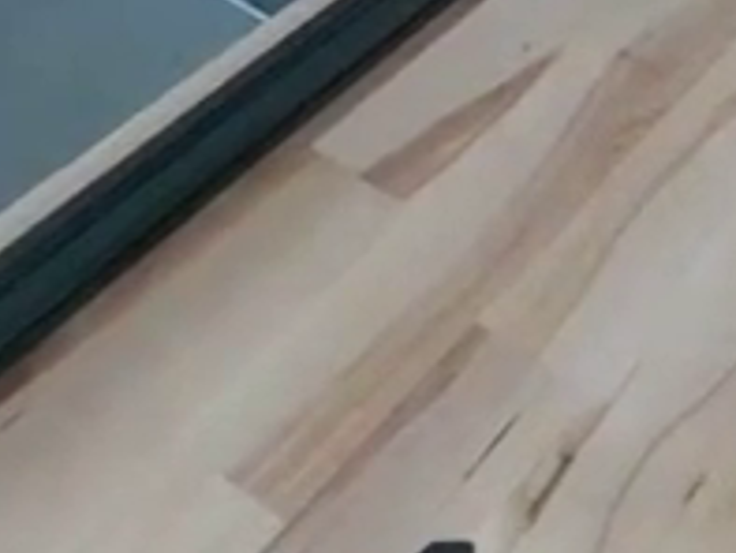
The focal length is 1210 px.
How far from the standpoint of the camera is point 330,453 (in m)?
0.351

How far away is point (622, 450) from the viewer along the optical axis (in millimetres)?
356

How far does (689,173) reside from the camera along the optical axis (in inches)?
16.92

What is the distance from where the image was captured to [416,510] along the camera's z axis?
340 millimetres

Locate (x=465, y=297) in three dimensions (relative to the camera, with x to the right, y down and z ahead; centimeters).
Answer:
(3.2, 0.7, 39.0)

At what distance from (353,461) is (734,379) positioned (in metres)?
0.124

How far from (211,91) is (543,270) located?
128 millimetres

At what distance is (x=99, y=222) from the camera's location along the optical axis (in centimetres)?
38.2

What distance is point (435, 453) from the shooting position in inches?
13.88

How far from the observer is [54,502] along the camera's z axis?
33.8cm

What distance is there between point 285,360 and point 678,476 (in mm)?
123

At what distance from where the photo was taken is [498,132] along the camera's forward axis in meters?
0.438

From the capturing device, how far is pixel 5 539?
1.084ft

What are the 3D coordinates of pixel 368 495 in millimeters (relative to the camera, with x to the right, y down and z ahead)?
(1, 62, 343)

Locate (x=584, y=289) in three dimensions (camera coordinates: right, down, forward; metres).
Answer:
(0.072, 0.004, 0.394)

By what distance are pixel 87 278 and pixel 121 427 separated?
50 millimetres

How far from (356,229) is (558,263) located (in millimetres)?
68

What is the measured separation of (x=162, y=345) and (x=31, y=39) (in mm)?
1405
